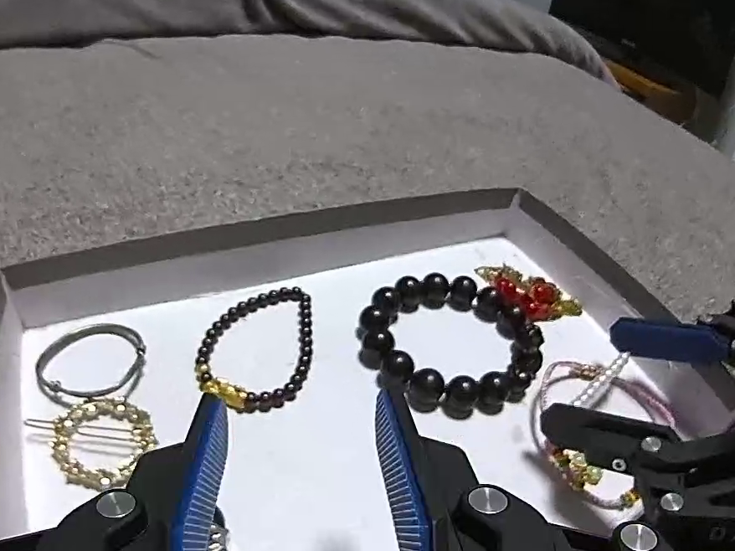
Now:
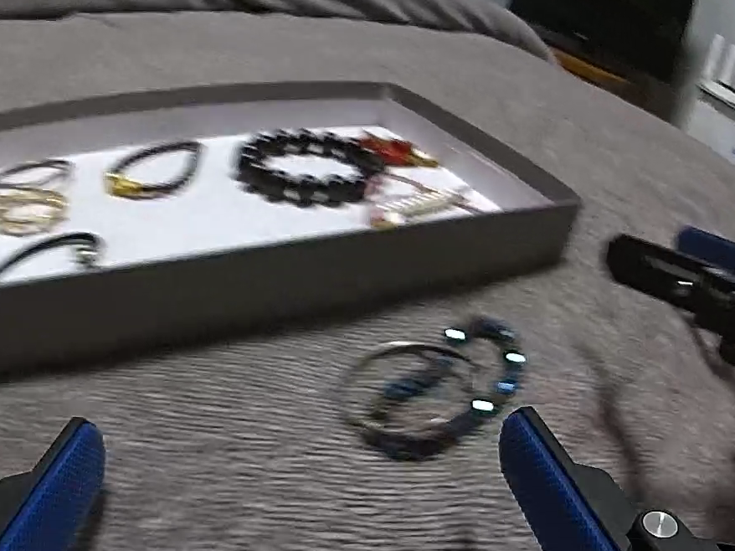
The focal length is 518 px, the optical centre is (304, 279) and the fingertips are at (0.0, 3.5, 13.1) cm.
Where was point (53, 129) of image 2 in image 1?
[108, 277]
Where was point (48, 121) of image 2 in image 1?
[102, 268]
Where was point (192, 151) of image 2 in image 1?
[295, 313]
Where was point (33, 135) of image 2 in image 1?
[83, 286]
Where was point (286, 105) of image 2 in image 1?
[400, 226]
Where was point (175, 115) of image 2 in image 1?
[264, 252]
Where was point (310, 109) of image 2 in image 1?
[427, 226]
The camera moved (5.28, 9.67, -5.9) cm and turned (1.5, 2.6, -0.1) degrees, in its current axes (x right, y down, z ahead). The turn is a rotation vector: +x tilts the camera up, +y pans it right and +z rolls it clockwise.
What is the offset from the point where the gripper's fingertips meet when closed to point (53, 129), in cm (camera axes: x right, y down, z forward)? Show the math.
Same point in image 1: (108, 277)
Lens distortion: too large to triangulate
Depth: about 27.6 cm
Right of the camera: about -15.1 cm
Down from the camera: about -9.0 cm
Offset = (right, down, depth) - fingertips = (-15.1, -9.0, 27.6) - (0.0, 3.5, 13.1) = (-15.1, -12.5, 14.5) cm
Would closing now pinch that exact spot? no
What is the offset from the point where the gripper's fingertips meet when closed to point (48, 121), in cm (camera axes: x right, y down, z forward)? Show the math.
Same point in image 1: (102, 268)
Lens distortion: too large to triangulate
Depth: about 27.3 cm
Right of the camera: about -15.4 cm
Down from the camera: about -9.5 cm
Offset = (right, down, depth) - fingertips = (-15.4, -9.5, 27.3) - (0.0, 3.5, 13.1) = (-15.4, -13.0, 14.2) cm
Would closing now pinch that exact spot? no
